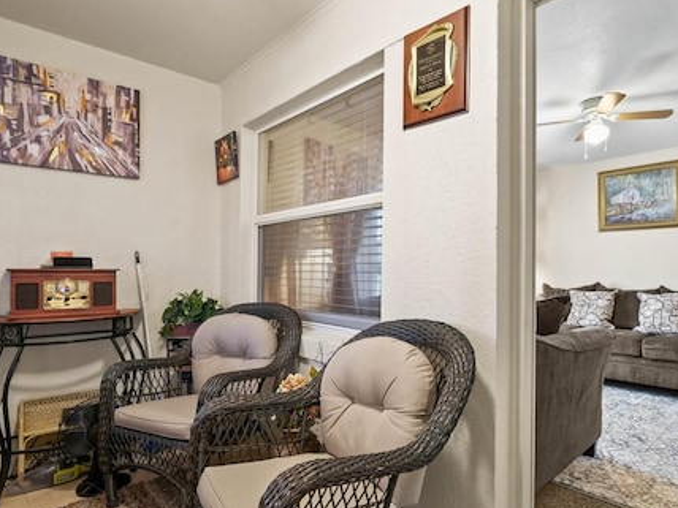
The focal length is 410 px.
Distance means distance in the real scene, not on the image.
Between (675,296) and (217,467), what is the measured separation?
455 cm

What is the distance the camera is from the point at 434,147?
1.61 meters

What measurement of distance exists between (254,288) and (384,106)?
1551mm

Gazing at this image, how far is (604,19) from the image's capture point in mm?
2329

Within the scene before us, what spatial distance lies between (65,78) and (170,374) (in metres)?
1.85

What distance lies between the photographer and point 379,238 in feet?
6.74

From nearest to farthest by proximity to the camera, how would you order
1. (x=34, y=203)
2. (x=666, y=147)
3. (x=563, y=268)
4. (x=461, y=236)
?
1. (x=461, y=236)
2. (x=34, y=203)
3. (x=666, y=147)
4. (x=563, y=268)

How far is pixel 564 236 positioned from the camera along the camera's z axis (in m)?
5.34

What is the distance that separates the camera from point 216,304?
3027 mm

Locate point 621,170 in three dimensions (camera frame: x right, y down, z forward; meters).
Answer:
(3.47, -1.01, 4.81)

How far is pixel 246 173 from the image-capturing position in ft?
10.00

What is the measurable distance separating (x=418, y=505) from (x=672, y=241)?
4.63m

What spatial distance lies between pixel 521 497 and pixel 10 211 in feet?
9.76

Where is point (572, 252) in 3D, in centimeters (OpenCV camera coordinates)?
(315, -1, 524)

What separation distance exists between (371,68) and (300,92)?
0.52 metres

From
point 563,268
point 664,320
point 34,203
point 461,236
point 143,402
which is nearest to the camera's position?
point 461,236

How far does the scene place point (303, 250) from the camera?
2.62 m

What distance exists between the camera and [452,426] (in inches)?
44.3

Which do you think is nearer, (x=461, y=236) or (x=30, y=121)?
(x=461, y=236)

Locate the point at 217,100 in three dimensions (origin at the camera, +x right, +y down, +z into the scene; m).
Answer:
(-0.85, -1.10, 3.35)

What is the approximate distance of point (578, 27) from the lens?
2.43 m

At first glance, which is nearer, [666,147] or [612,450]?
[612,450]
